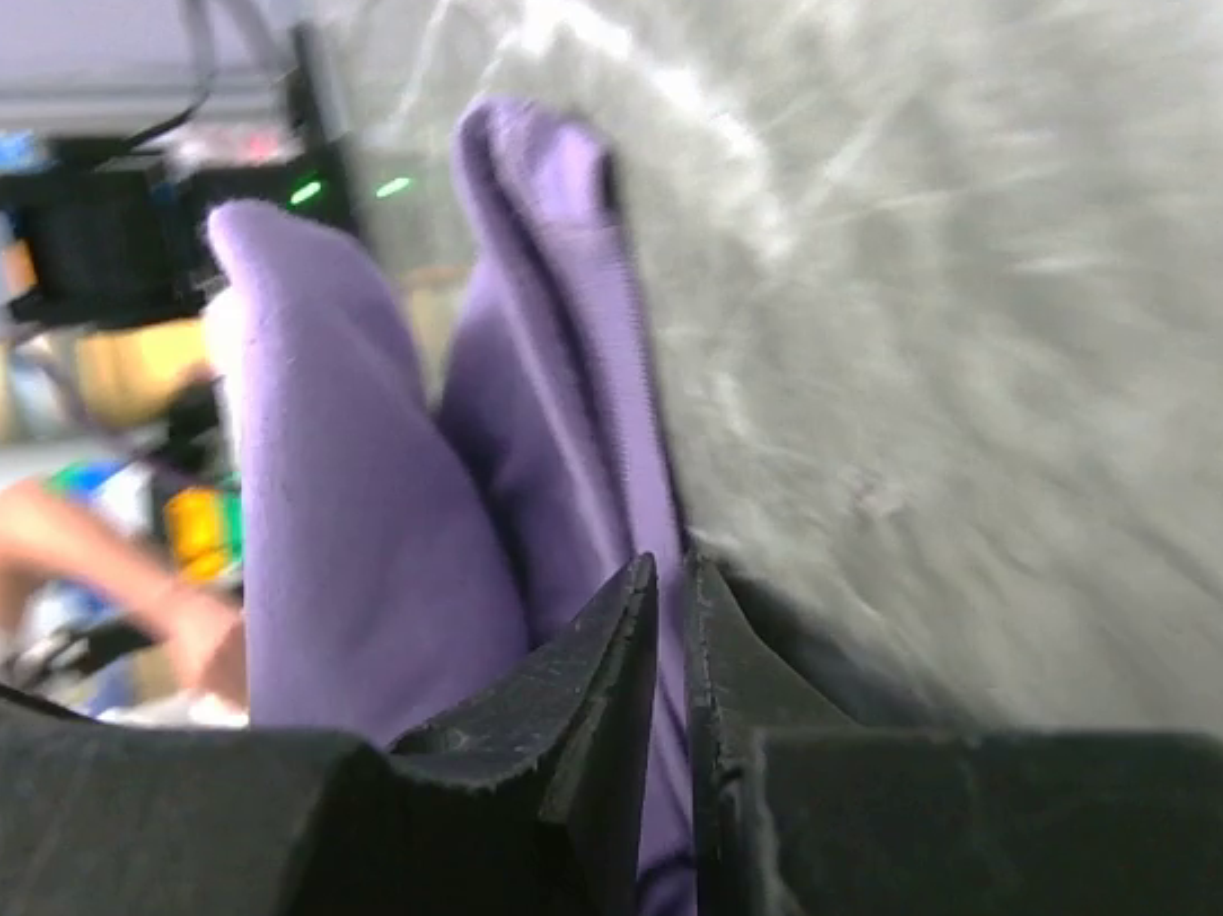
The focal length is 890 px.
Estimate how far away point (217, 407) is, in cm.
234.7
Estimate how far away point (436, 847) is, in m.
0.047
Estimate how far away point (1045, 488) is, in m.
0.082
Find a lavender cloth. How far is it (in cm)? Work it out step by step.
Pixel: (544, 416)
Opposite edges: (249, 586), (680, 548)
Size in the image = √((680 - 249)² + (586 - 548)²) = 433 px
True size ≈ 8.1 cm
Depth = focal length × true size / size in the image = 890 × 8.1 / 433 = 16.6 cm
